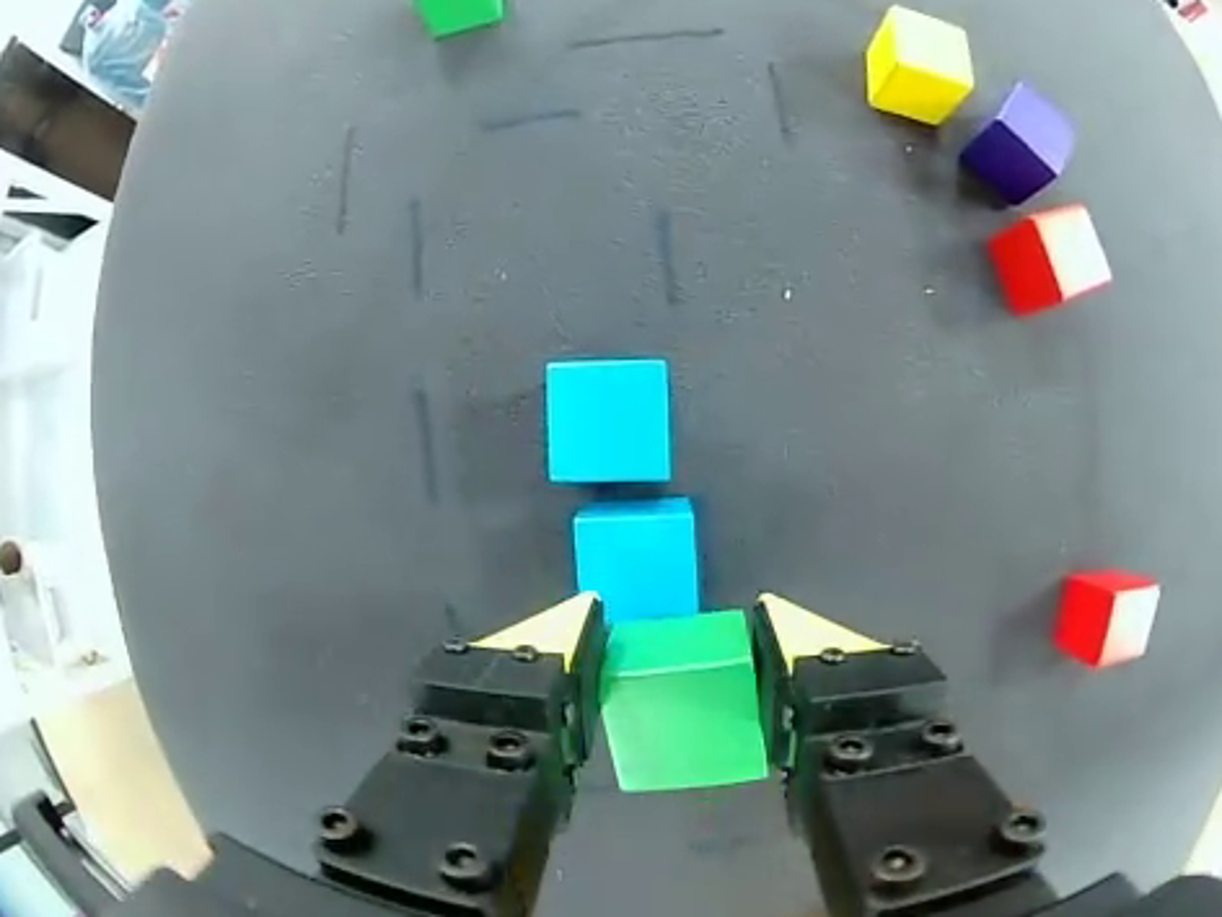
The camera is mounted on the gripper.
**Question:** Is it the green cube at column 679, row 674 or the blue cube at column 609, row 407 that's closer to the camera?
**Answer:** green cube

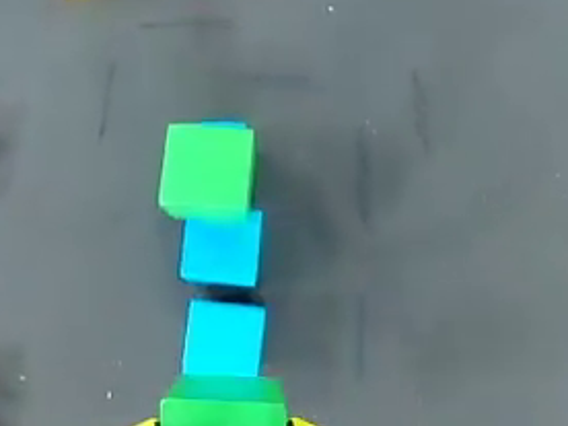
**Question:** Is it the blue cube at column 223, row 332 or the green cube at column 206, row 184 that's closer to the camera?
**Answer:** green cube

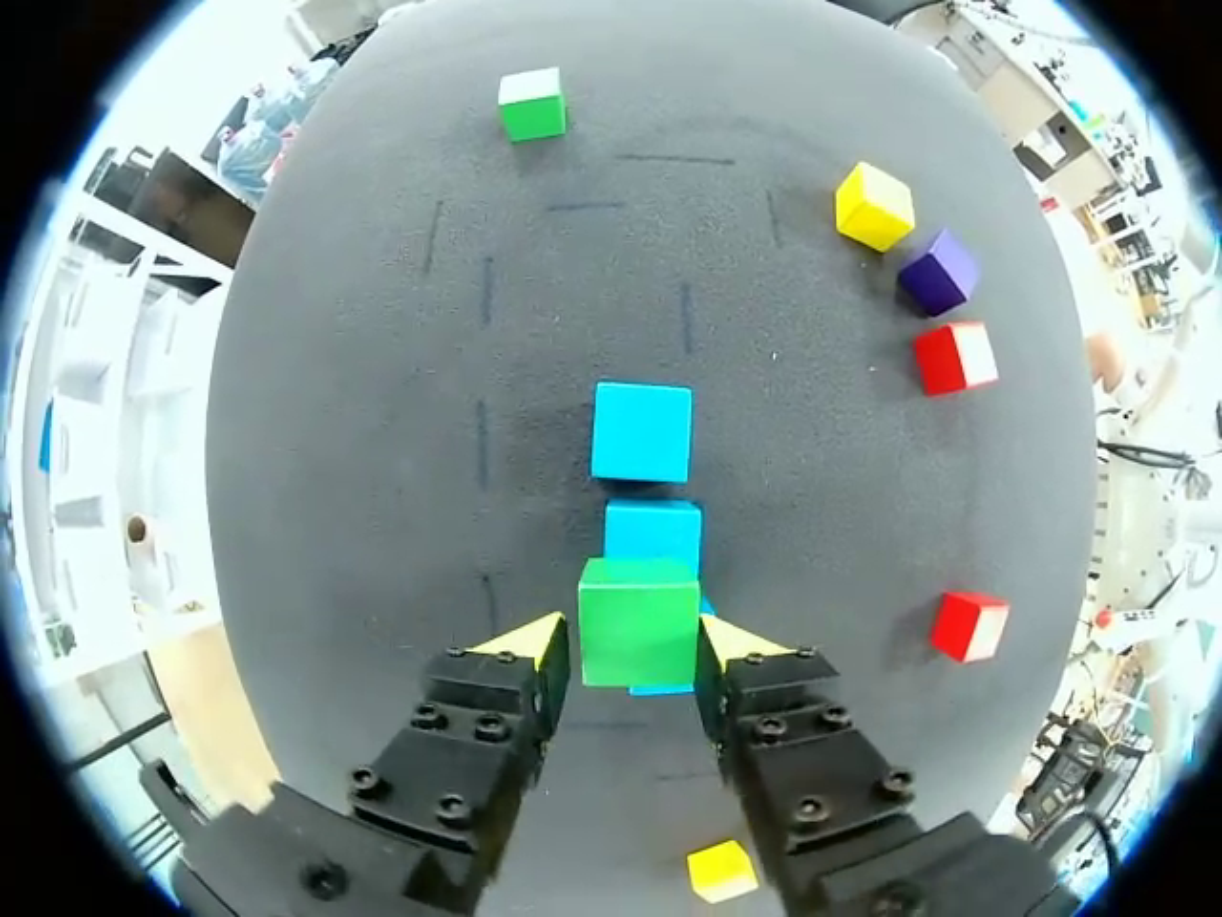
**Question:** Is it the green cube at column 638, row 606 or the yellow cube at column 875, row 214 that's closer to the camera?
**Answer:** green cube

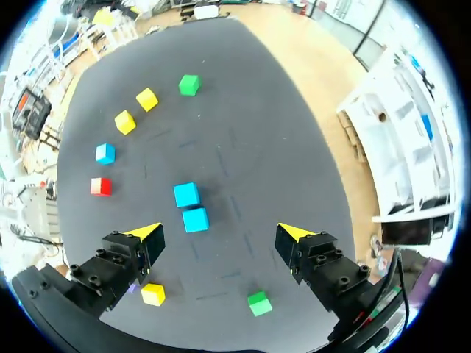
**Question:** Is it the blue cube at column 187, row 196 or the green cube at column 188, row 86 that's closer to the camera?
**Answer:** blue cube

